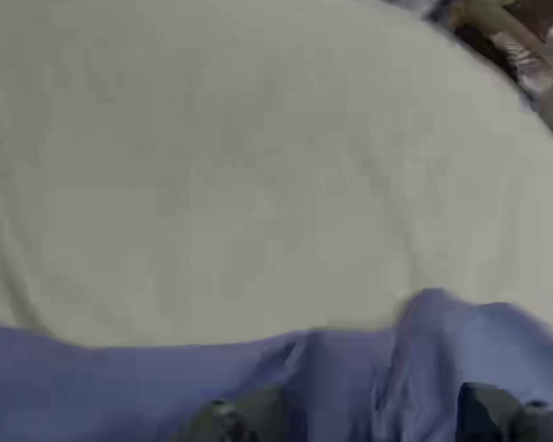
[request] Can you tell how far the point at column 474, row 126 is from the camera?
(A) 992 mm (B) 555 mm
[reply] B
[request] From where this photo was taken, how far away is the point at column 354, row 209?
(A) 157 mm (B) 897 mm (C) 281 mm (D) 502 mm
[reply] C
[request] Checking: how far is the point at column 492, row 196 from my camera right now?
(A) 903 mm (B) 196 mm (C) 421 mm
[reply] C
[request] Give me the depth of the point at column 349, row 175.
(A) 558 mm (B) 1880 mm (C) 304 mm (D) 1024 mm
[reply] C
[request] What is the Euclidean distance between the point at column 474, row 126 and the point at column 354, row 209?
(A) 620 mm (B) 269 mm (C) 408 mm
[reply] C
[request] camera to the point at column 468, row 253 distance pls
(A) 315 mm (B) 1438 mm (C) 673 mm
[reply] A
